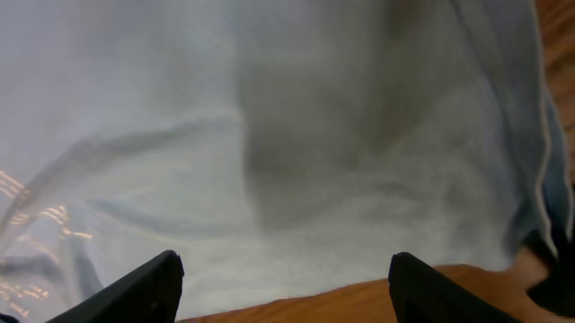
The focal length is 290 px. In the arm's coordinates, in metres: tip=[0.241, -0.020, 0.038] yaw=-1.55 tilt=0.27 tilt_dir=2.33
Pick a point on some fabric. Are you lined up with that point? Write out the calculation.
Fabric: pixel (269, 135)
Going straight down, the gripper lands at: (306, 176)
Offset right in the picture ≈ -0.017 m
Offset up in the picture ≈ 0.019 m
Picture right, in the arm's axes = (cos(yaw), sin(yaw)) = (cos(-1.55), sin(-1.55)) = (0.021, -1.000)
Picture up, in the arm's axes = (-sin(yaw), cos(yaw)) = (1.000, 0.021)
Move = offset right · picture right + offset up · picture up = -0.017 · (0.021, -1.000) + 0.019 · (1.000, 0.021) = (0.019, 0.017) m
New position = tip + move = (0.241, -0.020) + (0.019, 0.017) = (0.260, -0.003) m
Distance to move = √(0.019² + 0.017²) = 0.025 m
Lined up (within 0.02 m)? 0.025 ≥ 0.02, so no
